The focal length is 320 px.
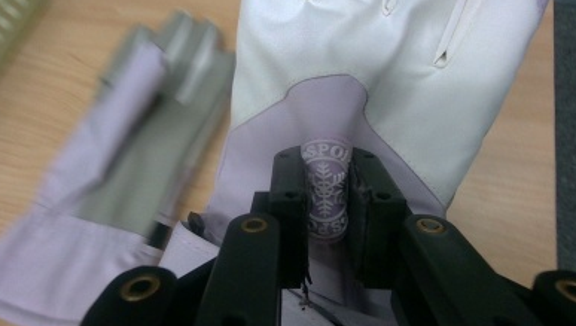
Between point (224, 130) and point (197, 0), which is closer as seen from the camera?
point (224, 130)

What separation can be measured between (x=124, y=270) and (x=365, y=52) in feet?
0.609

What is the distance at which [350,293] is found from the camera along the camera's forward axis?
8.4 cm

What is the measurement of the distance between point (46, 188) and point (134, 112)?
0.084 meters

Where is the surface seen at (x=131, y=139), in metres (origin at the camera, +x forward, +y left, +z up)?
(0.224, 0.108, 0.016)

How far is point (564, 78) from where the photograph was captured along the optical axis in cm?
88.6

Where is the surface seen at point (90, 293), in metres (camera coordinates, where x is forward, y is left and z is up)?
(0.192, 0.117, -0.078)

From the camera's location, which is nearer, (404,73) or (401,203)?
(401,203)

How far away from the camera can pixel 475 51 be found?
4.03 inches

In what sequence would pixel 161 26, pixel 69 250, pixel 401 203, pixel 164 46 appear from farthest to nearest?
pixel 161 26
pixel 164 46
pixel 69 250
pixel 401 203

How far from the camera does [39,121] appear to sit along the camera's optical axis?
0.935 ft

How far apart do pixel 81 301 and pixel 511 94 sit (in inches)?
12.45

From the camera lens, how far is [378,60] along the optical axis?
0.324ft

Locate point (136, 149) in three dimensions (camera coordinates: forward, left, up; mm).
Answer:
(222, 104, 9)

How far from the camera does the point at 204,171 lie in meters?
0.243

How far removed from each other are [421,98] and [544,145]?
0.170 meters

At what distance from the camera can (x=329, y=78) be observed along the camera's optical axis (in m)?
0.094

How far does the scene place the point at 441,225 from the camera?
6.8 centimetres

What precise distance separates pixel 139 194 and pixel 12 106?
0.625 feet

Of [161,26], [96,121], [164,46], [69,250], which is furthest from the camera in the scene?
[161,26]

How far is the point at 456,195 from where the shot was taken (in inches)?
8.33

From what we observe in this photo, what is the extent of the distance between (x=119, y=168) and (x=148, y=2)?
0.650ft
